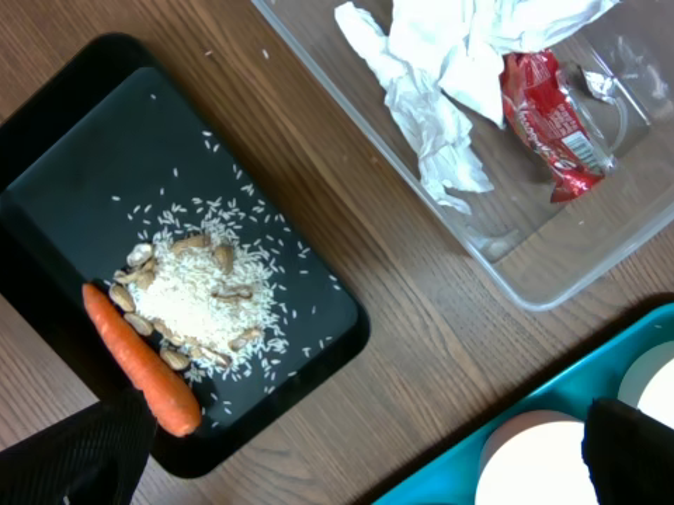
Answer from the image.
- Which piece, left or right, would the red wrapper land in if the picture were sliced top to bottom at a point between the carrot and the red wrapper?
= right
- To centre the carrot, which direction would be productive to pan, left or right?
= left
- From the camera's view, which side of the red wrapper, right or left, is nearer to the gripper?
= left
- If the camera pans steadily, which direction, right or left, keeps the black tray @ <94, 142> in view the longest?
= left
